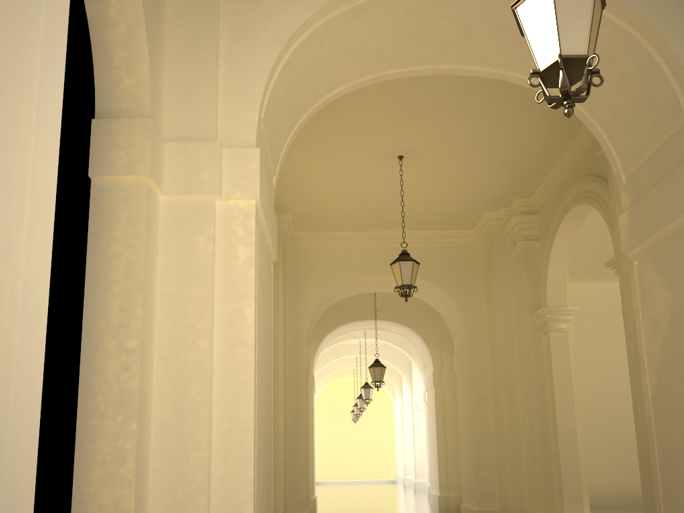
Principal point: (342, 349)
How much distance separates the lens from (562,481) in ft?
34.3

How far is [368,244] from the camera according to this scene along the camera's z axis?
13359mm

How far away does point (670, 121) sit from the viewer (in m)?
5.10

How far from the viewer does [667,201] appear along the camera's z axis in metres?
5.18

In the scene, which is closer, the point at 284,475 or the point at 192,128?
the point at 192,128

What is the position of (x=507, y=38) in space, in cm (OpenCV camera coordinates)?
(161, -303, 569)

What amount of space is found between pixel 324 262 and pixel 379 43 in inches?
305

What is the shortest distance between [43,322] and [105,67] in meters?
3.77

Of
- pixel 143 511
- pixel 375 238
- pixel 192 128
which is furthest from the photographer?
pixel 375 238

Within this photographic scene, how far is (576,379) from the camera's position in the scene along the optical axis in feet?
36.5

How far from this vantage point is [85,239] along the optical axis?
3991mm

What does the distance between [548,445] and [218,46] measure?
29.2 ft

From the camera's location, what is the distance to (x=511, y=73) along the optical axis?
6.18 meters

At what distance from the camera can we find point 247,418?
4218 mm

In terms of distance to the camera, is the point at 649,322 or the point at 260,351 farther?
the point at 649,322

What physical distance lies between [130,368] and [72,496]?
88 cm

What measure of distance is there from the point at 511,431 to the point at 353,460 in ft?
91.1

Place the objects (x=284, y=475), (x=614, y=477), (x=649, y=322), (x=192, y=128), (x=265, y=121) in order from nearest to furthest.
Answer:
(x=192, y=128) < (x=265, y=121) < (x=649, y=322) < (x=284, y=475) < (x=614, y=477)

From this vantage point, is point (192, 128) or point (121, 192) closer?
point (121, 192)

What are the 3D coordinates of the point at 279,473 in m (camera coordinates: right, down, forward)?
(-1.23, 2.44, 11.49)

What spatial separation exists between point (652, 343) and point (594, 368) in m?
12.9

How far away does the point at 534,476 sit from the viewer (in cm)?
1115

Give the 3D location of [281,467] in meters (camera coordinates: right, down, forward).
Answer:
(-1.19, 2.31, 11.51)
